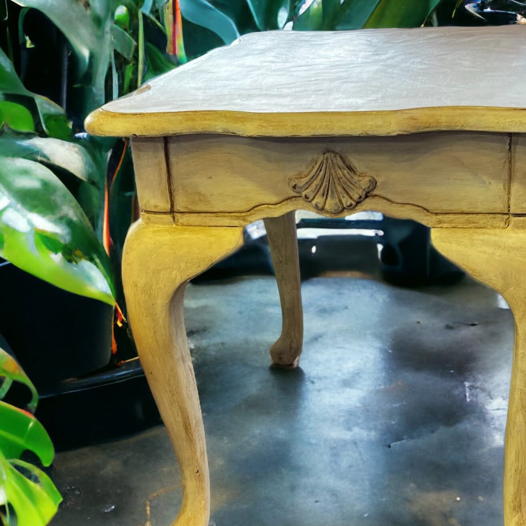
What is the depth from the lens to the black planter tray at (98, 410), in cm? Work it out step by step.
Opposite edges: (43, 425), (150, 391)
Real size parallel to the image plane ≈ 16.6 cm
Size in the image = √((150 - 43)² + (425 - 391)²) = 112 px
Focal length ≈ 790 px
Distance from the camera = focal length × real size / size in the image = 790 × 16.6 / 112 = 117.1 cm
